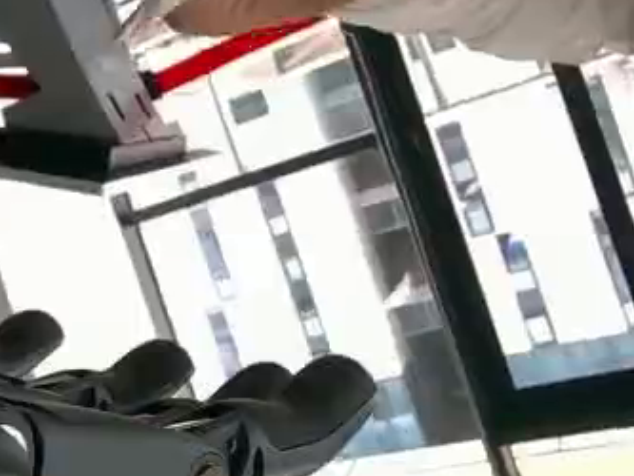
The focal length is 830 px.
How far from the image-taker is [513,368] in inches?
140.58

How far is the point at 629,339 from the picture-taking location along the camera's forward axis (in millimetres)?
3415

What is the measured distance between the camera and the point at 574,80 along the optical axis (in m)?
3.296

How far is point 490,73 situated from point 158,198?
5.651 feet

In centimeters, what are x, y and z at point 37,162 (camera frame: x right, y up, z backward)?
(-38.7, 10.3, -109.1)

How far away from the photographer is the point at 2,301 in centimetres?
344.2

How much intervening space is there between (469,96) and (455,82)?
0.076 meters

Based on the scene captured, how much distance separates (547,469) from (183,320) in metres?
1.763

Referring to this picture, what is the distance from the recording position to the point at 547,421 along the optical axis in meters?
3.477

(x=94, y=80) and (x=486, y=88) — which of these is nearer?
(x=94, y=80)

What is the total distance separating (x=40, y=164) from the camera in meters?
1.085

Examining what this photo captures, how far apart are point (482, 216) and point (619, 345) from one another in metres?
0.684

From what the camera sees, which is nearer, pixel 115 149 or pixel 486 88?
pixel 115 149

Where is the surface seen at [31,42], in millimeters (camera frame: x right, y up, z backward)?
(-424, 291, -1161)

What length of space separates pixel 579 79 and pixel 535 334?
100.7 centimetres

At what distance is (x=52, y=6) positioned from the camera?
1143 mm

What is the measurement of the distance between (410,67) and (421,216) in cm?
61.9

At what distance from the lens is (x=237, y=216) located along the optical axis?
4.052 meters

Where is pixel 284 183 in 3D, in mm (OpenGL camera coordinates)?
(-168, 260, -3952)

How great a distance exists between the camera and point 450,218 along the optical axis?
3553 millimetres
